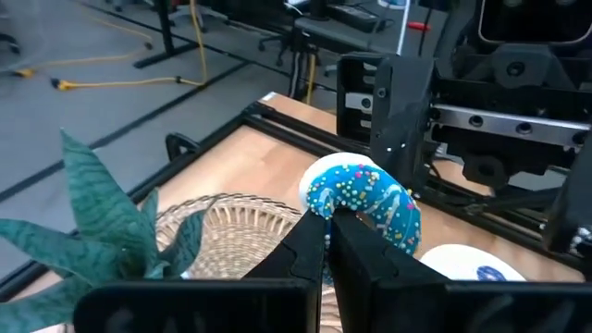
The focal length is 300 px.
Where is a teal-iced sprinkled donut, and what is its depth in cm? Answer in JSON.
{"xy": [354, 186], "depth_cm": 9.9}
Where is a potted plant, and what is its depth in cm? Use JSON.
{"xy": [112, 253], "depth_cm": 26.4}
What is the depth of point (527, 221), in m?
0.56
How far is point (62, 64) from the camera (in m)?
2.71
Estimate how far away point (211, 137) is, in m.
0.64
